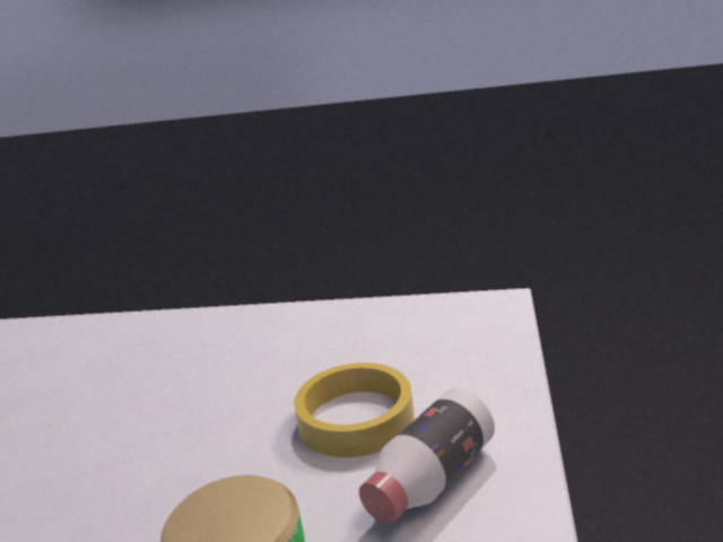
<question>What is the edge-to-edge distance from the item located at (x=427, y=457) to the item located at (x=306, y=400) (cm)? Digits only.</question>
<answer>2</answer>
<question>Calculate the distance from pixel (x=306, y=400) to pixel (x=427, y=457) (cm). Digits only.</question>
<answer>14</answer>
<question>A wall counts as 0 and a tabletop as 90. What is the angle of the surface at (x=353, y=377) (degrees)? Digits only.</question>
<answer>0</answer>
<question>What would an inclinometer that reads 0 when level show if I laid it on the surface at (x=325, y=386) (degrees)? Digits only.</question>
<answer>90</answer>
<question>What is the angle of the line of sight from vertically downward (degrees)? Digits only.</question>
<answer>66</answer>
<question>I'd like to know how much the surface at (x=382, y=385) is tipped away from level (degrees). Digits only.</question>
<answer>90</answer>
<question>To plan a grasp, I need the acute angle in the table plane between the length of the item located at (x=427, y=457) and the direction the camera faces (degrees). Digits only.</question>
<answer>43</answer>
